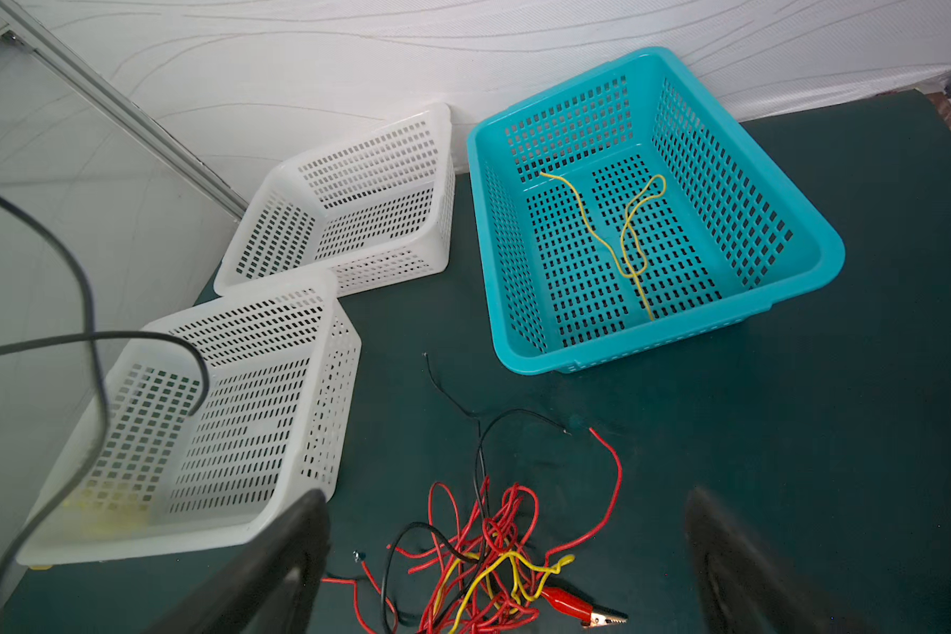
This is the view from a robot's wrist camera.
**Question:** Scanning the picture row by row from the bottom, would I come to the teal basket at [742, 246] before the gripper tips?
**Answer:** no

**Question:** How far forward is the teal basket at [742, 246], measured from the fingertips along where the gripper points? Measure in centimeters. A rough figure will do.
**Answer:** 26 centimeters

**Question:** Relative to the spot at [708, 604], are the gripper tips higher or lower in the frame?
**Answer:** higher

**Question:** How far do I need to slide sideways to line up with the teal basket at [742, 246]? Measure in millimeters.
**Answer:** right: 227 millimeters

